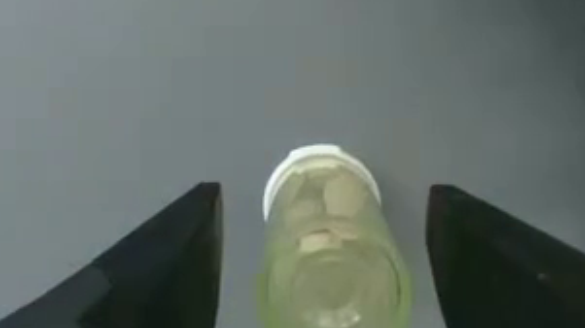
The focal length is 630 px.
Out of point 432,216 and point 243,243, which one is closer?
point 432,216

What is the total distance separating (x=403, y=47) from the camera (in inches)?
5.39

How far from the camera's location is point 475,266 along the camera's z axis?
0.294 feet

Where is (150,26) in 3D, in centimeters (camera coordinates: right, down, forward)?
(-3.2, -3.1, 13.8)

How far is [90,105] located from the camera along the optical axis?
0.14 metres

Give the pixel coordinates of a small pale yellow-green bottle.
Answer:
(327, 261)

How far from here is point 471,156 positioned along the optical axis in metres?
0.14

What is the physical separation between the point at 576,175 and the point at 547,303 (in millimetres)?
76

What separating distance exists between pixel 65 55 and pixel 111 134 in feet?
0.07

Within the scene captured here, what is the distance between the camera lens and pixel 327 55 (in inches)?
5.44

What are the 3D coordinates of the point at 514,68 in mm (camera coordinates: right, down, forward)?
(47, -21, 135)

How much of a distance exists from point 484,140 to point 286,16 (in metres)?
0.05

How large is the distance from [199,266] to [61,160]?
0.07 metres

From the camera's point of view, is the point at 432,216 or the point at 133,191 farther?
the point at 133,191

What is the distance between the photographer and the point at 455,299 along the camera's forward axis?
97mm

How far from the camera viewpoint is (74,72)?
13.9 centimetres

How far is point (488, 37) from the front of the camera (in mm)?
135
